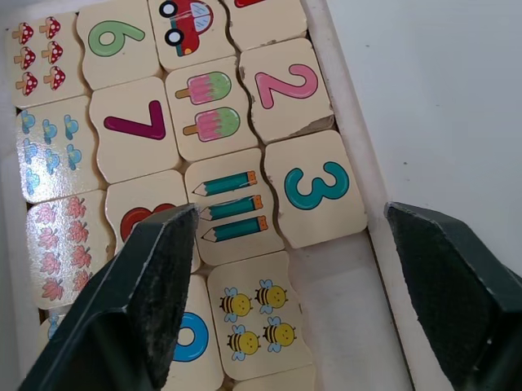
> Measure the width of the yellow tile at pixel (207, 98) from the image.
2.6 centimetres
> I'd like to know the width of the number tile at pixel (281, 76).
2.5 centimetres
> Guess how far the yellow tile at pixel (207, 98) is from the lens.
11.1 centimetres
